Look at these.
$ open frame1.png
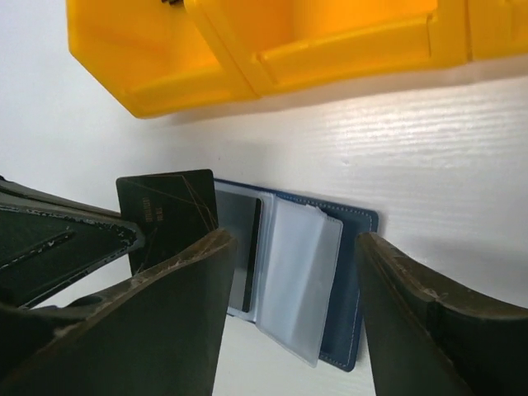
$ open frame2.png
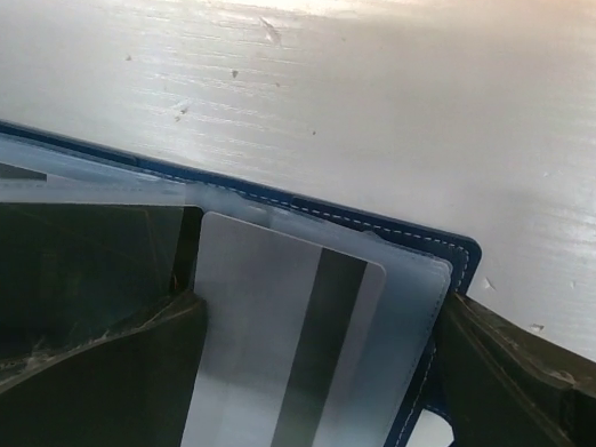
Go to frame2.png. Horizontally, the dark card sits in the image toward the left.
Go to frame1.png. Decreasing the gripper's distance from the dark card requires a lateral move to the left.
